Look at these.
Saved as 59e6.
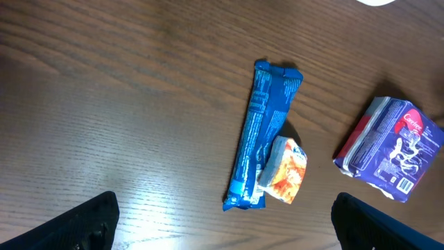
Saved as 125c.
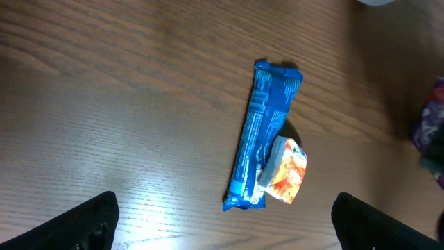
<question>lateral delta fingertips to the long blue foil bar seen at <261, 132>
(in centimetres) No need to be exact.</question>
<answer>right 5</answer>
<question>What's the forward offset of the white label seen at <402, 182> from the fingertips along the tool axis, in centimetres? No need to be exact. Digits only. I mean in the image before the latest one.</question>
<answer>19</answer>
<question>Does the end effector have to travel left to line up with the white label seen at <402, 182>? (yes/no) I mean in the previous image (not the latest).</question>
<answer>no</answer>
